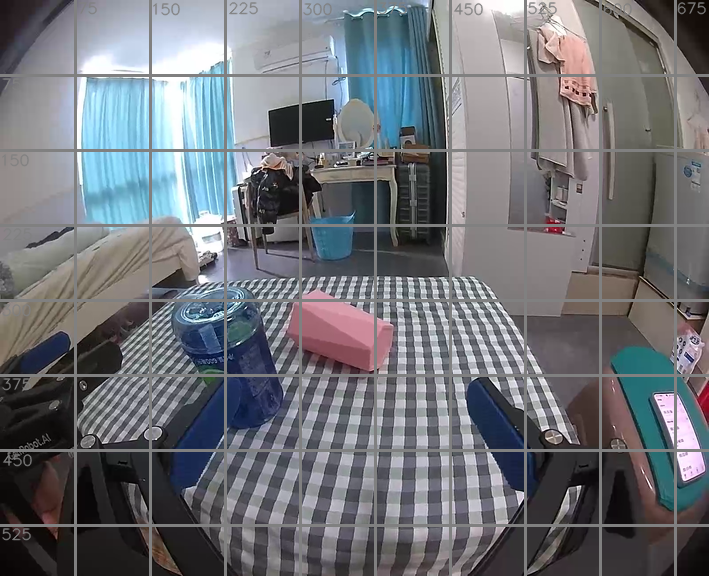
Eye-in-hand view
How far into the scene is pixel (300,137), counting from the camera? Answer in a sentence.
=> I'd estimate 2.408 metres.
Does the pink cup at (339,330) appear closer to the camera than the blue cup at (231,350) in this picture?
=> no
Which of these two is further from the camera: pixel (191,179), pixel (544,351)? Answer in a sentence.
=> That's pixel (191,179).
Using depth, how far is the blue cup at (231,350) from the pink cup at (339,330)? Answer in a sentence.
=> I'd say 0.110 metres.
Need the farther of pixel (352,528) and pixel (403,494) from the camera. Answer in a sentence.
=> That's pixel (403,494).
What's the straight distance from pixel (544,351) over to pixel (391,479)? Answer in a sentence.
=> That's roughly 1.135 metres.
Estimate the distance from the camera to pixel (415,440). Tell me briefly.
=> Depth: 0.192 metres.
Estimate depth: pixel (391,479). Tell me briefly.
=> Depth: 0.164 metres.
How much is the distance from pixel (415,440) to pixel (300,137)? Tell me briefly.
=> 2.881 metres or so.
